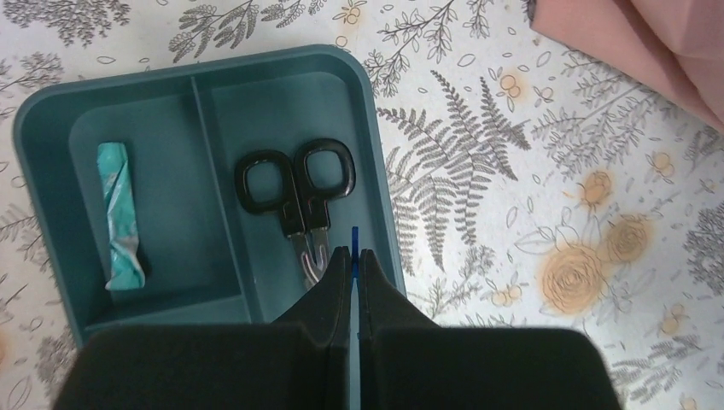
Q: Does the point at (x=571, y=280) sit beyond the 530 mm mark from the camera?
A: no
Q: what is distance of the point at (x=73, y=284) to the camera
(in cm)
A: 17 cm
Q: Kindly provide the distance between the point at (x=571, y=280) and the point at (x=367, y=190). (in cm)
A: 14 cm
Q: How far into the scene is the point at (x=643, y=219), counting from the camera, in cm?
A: 22 cm
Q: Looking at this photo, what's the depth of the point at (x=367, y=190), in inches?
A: 8 in
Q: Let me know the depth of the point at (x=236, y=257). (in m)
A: 0.18 m
